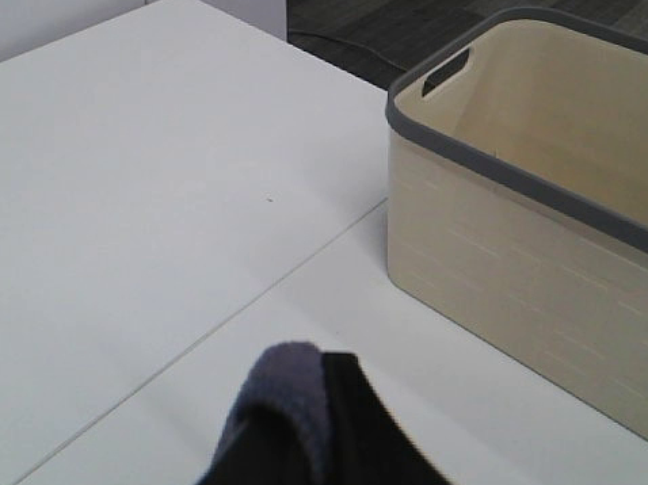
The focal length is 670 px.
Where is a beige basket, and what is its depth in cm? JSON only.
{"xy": [568, 153], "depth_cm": 70.9}
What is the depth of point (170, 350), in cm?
61.9
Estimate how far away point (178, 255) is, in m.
0.707
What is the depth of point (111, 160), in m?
0.823
